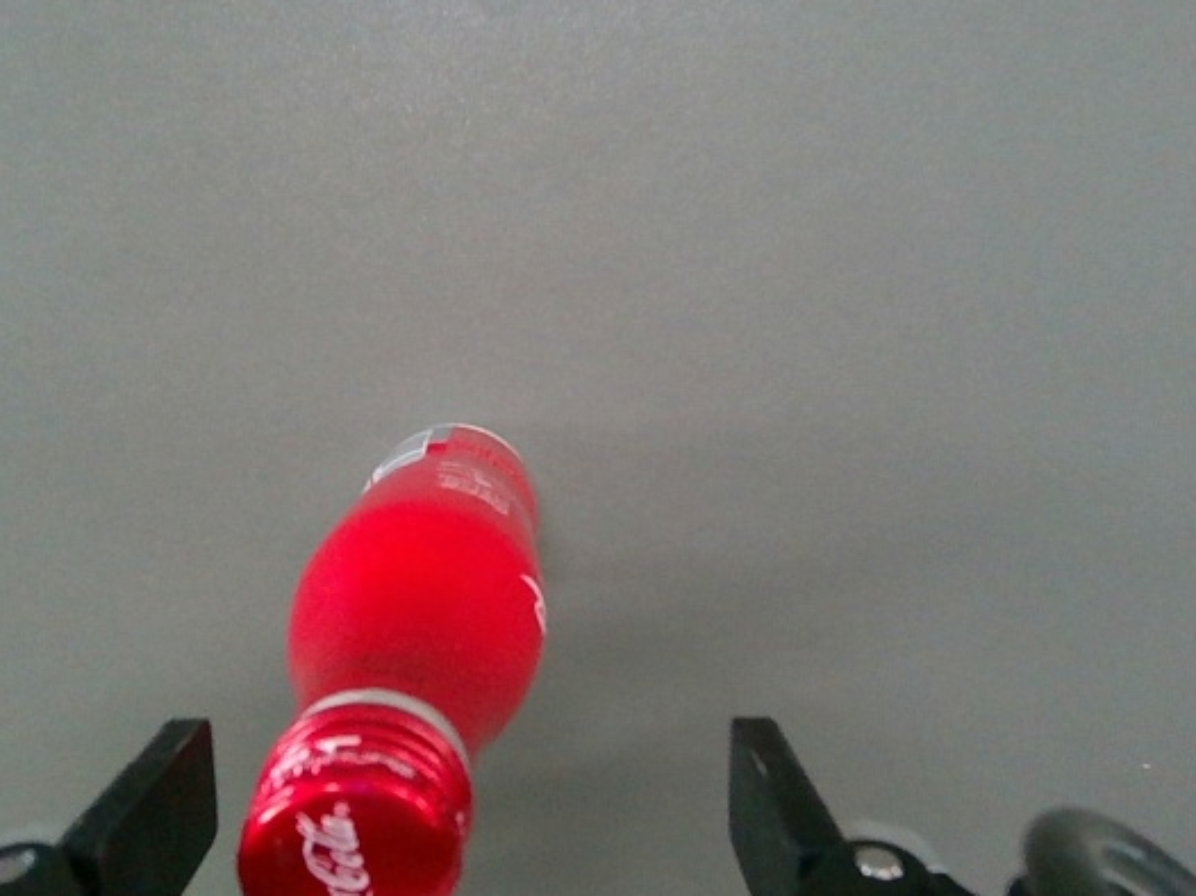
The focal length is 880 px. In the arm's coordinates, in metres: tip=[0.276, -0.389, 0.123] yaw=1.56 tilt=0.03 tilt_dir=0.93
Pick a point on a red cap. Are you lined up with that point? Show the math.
Red cap: at (358, 819)
Where the gripper would land: (462, 733)
Gap right in the image ≈ -0.008 m
Gap up in the image ≈ 0.020 m, after correcting for the viewing angle (in raw pixels, the point is below the landing spot)
Image right, in the arm's axes = (cos(yaw), sin(yaw)) = (cos(1.56), sin(1.56)) = (0.011, 1.000)
Image up, in the arm's axes = (-sin(yaw), cos(yaw)) = (-1.000, 0.011)
Move = gap right × image right + gap up × image up = -0.008 × (0.011, 1.000) + 0.020 × (-1.000, 0.011) = (-0.020, -0.008) m
Target = tip + move = (0.276, -0.389) + (-0.020, -0.008) = (0.256, -0.397) m
Distance to move = √((-0.020)² + (-0.008)²) = 0.022 m
Lined up (within 0.02 m)? 0.022 ≥ 0.02, so no
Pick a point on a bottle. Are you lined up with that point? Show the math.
Bottle: at (419, 619)
Where the gripper would land: (462, 733)
Gap right in the image ≈ -0.005 m
Gap up in the image ≈ 0.026 m
Image right, in the arm's axes = (cos(yaw), sin(yaw)) = (cos(1.56), sin(1.56)) = (0.011, 1.000)
Image up, in the arm's axes = (-sin(yaw), cos(yaw)) = (-1.000, 0.011)
Move = gap right × image right + gap up × image up = -0.005 × (0.011, 1.000) + 0.026 × (-1.000, 0.011) = (-0.026, -0.005) m
Target = tip + move = (0.276, -0.389) + (-0.026, -0.005) = (0.250, -0.394) m
Distance to move = √((-0.026)² + (-0.005)²) = 0.026 m
Lined up (within 0.02 m)? 0.026 ≥ 0.02, so no
